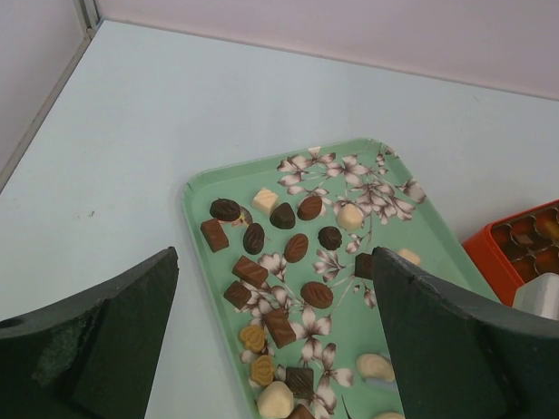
Q: what is distance of the spot at [334, 316] to the camera
Give it in inches.
A: 14.7 inches
Q: Would you say the spot at [500, 405] lies more than 6 inches from where the camera is?
A: no
Q: Let me know whether the spot at [338, 89] is farther from the camera than 10 inches.
A: yes
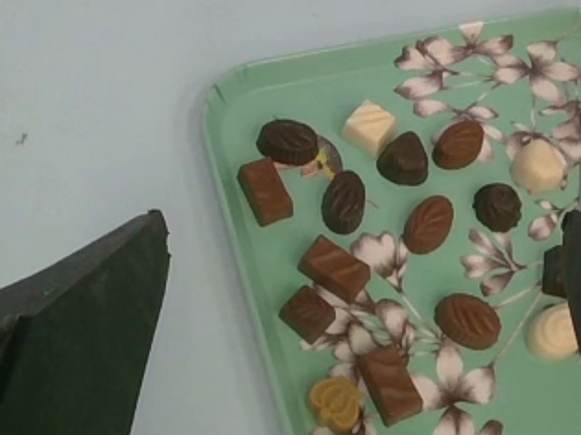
Q: what is distance of the spot at [327, 292] to the camera
Give it in inches.
A: 15.3 inches
Q: Would you say the spot at [166, 207] lies more than 10 inches from where the camera is?
A: yes
Q: Let me know whether the spot at [233, 24] is farther from the camera than 10 inches.
A: yes
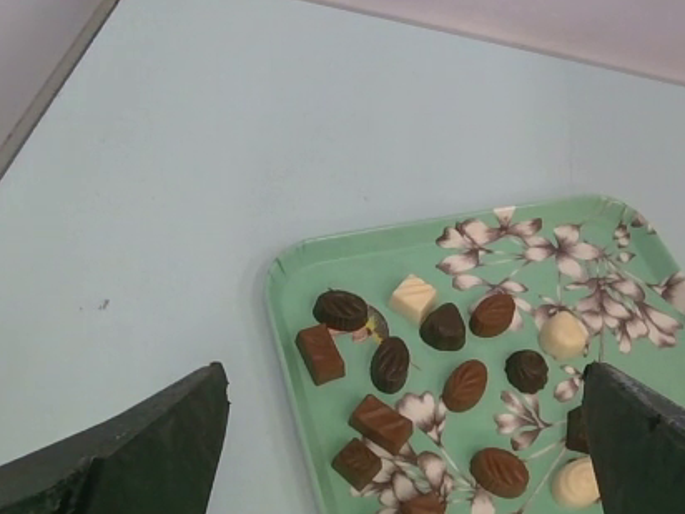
Q: what is distance of the spot at [594, 107] to the camera
Give it in inches.
A: 24.0 inches
Q: Would you say the spot at [59, 148] lies more than 30 inches from where the camera is?
A: no
Q: Let me know whether the spot at [614, 509] is farther from the camera than 2.1 inches.
A: yes
